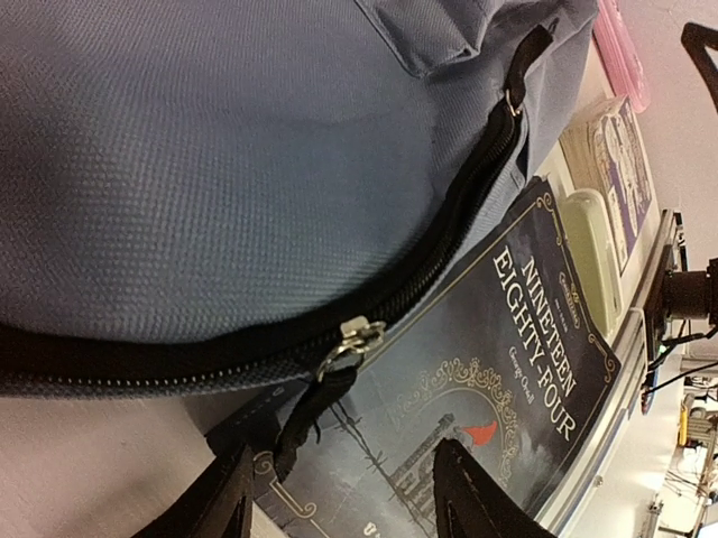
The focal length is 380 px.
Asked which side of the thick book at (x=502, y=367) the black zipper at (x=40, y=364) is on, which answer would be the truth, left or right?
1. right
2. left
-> 2
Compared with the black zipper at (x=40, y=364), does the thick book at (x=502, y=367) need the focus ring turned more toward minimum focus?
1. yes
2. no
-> 2
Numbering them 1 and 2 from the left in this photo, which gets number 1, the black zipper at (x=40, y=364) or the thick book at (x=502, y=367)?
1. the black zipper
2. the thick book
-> 1
